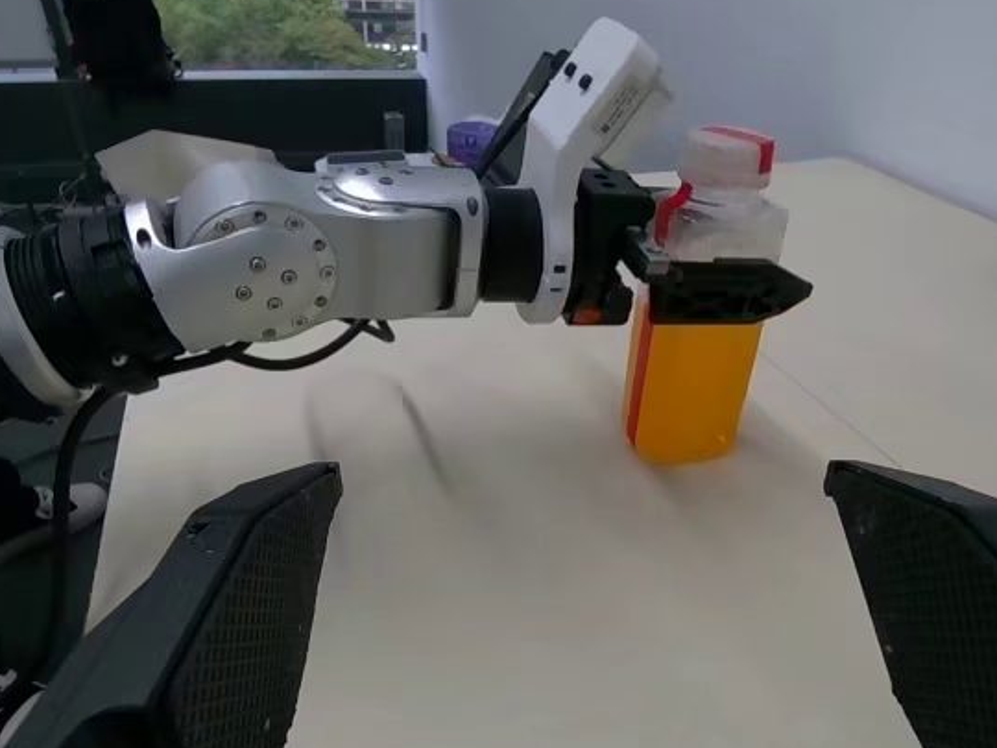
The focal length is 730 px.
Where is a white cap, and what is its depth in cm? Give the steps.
Position in the image: (724, 156)
Edge pixels: (684, 154), (773, 159)
Span in pixels = √((773 - 684)² + (159 - 154)²) = 89 px
Actual span ≈ 3.5 cm
Distance from the camera = focal length × actual span / span in pixels = 730 × 3.5 / 89 = 28.7 cm
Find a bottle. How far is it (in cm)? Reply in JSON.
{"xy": [687, 370], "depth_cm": 33.9}
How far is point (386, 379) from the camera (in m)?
0.427
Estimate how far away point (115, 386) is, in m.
0.274
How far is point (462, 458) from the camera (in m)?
0.370
